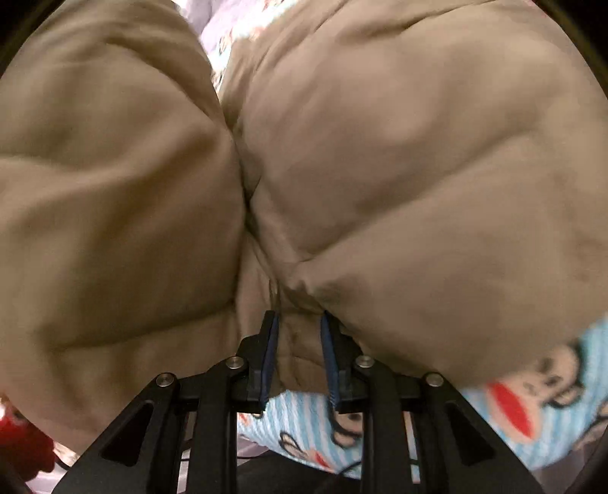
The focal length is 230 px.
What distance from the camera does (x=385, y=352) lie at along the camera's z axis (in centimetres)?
8.9

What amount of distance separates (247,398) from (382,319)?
58mm

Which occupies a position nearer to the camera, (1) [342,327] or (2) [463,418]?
(2) [463,418]

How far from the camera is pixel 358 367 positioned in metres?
0.075

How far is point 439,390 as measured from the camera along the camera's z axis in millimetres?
60

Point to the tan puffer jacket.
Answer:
(380, 171)

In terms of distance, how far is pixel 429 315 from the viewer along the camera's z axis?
7.3 cm

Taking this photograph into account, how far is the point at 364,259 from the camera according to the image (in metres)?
0.090

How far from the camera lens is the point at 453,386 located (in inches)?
2.64

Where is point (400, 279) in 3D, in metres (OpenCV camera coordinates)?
(0.037, 0.007, 0.079)

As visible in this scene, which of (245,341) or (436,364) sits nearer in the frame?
(436,364)

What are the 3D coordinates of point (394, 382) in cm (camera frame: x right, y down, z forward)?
(3.2, 4.1, 6.6)

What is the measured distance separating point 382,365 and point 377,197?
2.50 inches

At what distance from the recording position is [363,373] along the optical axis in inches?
2.84

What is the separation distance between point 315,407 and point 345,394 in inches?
4.07

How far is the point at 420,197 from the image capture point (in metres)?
0.074

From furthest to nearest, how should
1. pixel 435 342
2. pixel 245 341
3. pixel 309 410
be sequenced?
1. pixel 309 410
2. pixel 245 341
3. pixel 435 342

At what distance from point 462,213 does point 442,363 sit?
0.055 meters
